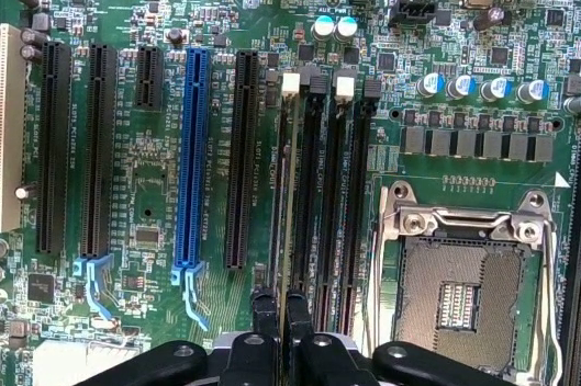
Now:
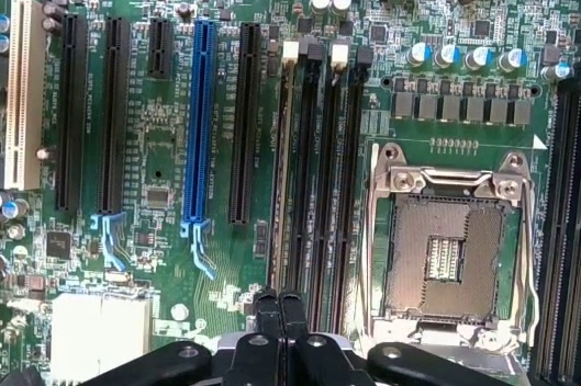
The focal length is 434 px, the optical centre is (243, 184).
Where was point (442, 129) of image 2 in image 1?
[455, 166]
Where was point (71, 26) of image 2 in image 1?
[53, 55]
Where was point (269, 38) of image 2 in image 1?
[268, 67]
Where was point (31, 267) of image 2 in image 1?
[11, 311]
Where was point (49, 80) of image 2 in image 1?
[30, 111]
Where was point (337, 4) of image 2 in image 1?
[342, 31]
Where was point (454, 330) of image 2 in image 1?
hidden
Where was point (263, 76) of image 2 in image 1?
[261, 107]
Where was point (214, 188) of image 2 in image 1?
[209, 228]
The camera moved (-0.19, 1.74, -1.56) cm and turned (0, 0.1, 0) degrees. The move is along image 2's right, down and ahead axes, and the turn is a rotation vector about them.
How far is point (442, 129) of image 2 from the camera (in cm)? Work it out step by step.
In image 1: (455, 166)
Lens distortion: small
Corrected for the turn = (455, 166) rotated by (0, -0.1, 0) degrees = (454, 166)
Disparity in y = 166 - 129 = 37 px
Pixels from centre = 166 - 184 = -18 px
Depth = (focal length · move down - pixels from centre · move ahead) / disparity = (434 · 1.74 - (-18) · (-1.56)) / 37 = (755.16 - 28.08) / 37 = 727.08 / 37 = 19.7 cm
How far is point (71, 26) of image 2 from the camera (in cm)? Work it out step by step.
In image 1: (53, 55)
Lens distortion: small
Corrected for the turn = (53, 55) rotated by (0, -0.1, 0) degrees = (52, 55)
Disparity in y = 55 - 26 = 29 px
Pixels from centre = 55 - 184 = -129 px
Depth = (focal length · move down - pixels from centre · move ahead) / disparity = (434 · 1.74 - (-129) · (-1.56)) / 29 = (755.16 - 201.24) / 29 = 553.92 / 29 = 19.1 cm
